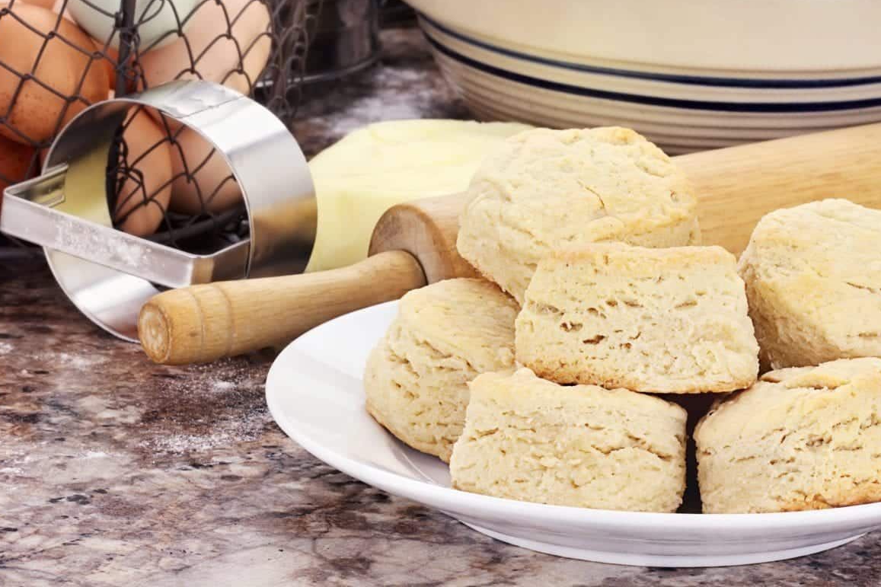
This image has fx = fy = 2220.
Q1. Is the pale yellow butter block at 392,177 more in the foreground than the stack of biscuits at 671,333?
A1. no

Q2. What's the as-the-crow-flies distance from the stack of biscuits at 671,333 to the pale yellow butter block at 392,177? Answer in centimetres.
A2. About 20.5 centimetres apart.

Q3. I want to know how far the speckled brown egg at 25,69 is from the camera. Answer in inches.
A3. Estimated at 28.6 inches.

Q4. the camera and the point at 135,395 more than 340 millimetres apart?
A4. yes

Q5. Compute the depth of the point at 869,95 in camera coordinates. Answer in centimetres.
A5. That's 81.4 centimetres.

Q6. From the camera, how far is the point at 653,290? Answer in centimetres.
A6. 58.1 centimetres or so.

